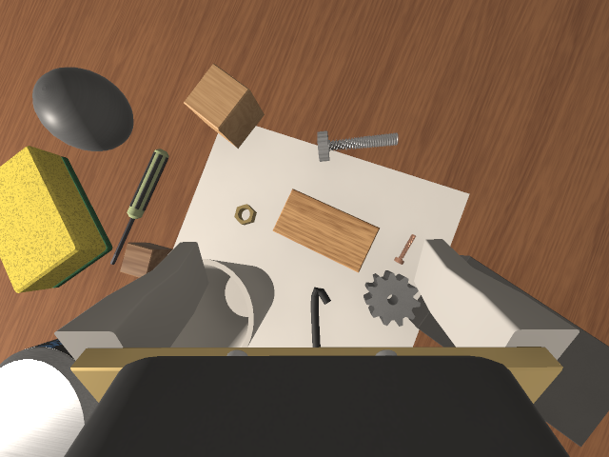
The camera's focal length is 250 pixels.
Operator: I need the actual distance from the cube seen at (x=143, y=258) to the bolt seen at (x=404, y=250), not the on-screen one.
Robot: Just about 0.216 metres.
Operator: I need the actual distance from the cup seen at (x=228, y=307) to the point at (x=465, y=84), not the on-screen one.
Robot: Just about 0.275 metres.
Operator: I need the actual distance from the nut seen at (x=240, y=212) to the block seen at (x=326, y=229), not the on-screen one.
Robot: Just about 0.084 metres.
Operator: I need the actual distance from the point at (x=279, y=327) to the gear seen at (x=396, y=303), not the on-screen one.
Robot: Just about 0.100 metres.
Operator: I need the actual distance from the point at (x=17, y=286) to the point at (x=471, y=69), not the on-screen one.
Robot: Just about 0.429 metres.
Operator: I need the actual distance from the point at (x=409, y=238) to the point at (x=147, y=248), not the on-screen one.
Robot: Just about 0.217 metres.
